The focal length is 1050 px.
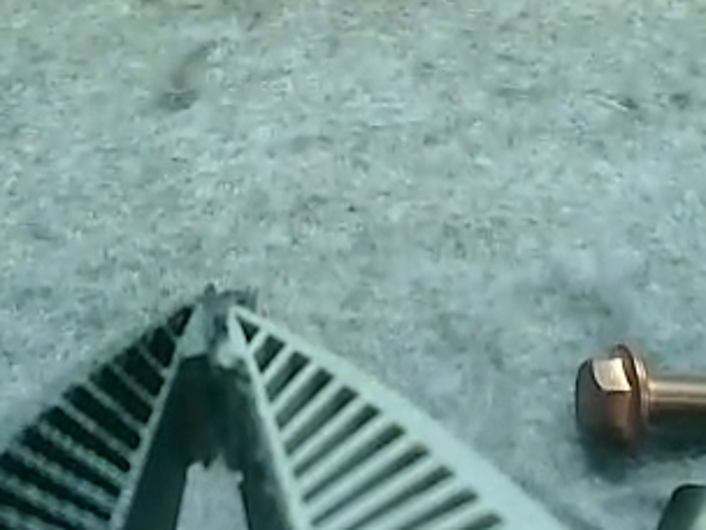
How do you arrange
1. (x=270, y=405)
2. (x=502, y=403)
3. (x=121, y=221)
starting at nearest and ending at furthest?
1. (x=270, y=405)
2. (x=502, y=403)
3. (x=121, y=221)

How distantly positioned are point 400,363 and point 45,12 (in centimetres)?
15.2

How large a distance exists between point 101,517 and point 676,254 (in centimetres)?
18.3

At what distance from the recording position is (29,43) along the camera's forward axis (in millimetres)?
287

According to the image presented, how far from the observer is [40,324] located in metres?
0.232

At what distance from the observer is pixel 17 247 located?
24.4 centimetres

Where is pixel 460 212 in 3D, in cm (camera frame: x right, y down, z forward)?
(2.6, -1.3, 25.3)

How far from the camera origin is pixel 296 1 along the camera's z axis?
29.9 centimetres

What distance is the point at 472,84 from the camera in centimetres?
28.0

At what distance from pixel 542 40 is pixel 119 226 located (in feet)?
0.423

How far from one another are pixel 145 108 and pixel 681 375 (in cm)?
14.6

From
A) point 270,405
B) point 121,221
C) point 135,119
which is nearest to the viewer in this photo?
point 270,405

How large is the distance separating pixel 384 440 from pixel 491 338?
0.431 ft

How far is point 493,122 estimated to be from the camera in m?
0.272

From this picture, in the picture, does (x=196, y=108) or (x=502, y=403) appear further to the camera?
(x=196, y=108)

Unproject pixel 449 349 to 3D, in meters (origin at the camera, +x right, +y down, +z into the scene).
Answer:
(0.021, 0.018, 0.231)

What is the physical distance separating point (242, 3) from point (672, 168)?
0.127m

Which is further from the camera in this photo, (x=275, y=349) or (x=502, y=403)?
(x=502, y=403)

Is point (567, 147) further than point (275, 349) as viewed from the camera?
Yes

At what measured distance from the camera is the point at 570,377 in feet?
0.748

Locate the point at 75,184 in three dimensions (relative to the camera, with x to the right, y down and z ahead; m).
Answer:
(-0.069, -0.020, 0.256)

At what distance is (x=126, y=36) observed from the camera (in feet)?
0.949

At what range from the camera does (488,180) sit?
26.0 cm
